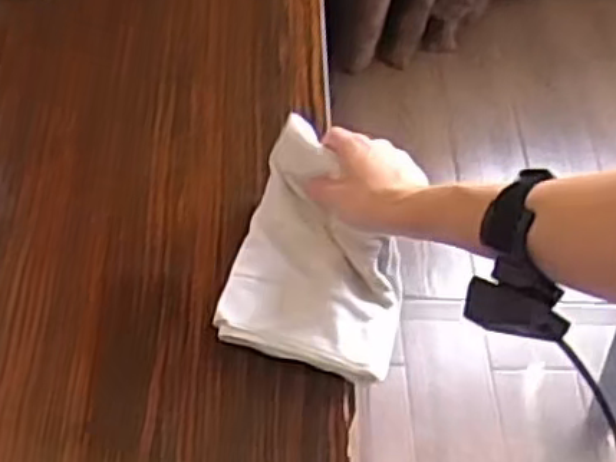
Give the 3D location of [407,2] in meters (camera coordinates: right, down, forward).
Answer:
(0.205, -0.488, 1.863)

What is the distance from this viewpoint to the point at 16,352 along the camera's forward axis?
0.69 meters

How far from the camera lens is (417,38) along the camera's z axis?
76.56 inches

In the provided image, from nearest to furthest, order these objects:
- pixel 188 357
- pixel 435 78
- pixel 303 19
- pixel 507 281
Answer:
pixel 507 281, pixel 188 357, pixel 303 19, pixel 435 78

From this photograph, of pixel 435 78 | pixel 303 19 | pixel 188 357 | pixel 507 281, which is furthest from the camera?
pixel 435 78

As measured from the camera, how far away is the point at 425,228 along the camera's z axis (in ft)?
2.03

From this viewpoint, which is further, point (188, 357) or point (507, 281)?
point (188, 357)

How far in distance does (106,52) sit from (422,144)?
1197mm

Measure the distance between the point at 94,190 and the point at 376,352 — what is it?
1.010 ft

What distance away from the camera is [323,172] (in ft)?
2.33

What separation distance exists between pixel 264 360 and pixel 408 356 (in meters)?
0.87

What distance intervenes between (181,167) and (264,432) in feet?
0.92

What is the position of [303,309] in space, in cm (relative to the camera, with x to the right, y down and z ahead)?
(-0.6, 6.4, 69.9)

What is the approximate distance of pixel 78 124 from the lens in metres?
0.86

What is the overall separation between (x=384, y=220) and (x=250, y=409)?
0.18 meters

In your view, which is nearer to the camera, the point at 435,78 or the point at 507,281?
the point at 507,281

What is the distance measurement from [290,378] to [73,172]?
0.960 feet

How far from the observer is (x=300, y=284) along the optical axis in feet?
2.33

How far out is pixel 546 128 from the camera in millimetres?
2079

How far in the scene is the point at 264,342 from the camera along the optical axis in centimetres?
67.4

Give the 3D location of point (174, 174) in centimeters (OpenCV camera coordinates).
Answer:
(-12.8, -5.3, 79.7)

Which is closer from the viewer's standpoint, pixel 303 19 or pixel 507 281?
pixel 507 281

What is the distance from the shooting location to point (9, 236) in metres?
0.73
